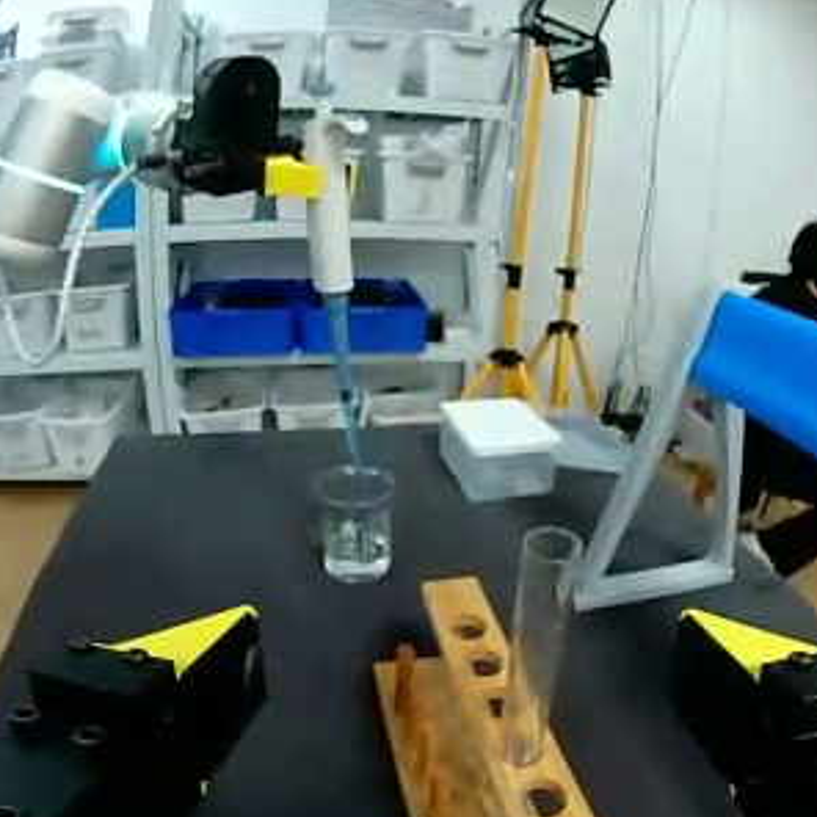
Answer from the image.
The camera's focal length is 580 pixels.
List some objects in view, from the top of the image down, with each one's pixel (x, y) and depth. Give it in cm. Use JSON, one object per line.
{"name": "white storage bin", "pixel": [288, 53], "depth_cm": 155.7}
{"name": "white storage bin", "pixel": [360, 64], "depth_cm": 159.8}
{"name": "white storage bin", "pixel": [462, 67], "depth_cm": 164.2}
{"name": "white storage bin", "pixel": [429, 186], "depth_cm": 175.8}
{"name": "blue storage bin", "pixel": [385, 316], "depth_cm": 182.0}
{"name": "blue storage bin", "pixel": [230, 316], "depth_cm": 170.5}
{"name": "white storage bin", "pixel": [100, 316], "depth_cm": 168.2}
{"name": "white storage bin", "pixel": [299, 398], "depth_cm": 216.3}
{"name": "white storage bin", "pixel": [213, 401], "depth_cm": 204.4}
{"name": "white storage bin", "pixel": [498, 448], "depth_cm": 60.2}
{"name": "glass beaker", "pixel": [354, 503], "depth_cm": 43.7}
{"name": "glass beaker", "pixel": [547, 567], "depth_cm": 18.7}

